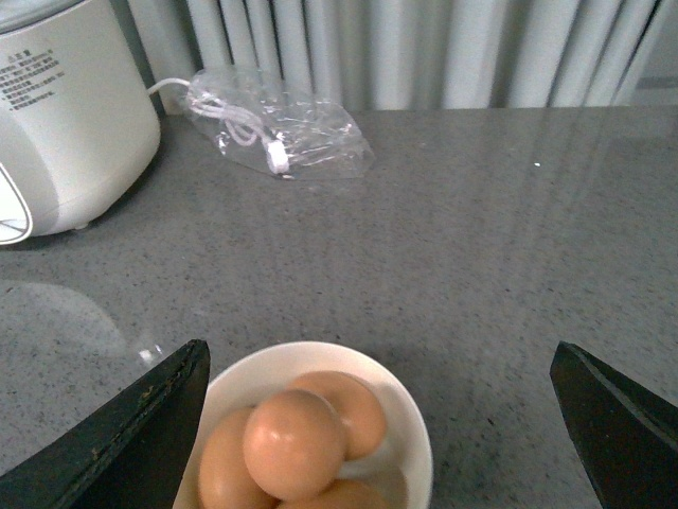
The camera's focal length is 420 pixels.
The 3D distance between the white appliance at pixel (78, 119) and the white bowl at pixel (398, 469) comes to 340 mm.
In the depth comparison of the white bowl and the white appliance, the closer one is the white bowl.
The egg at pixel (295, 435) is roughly 41 mm across.
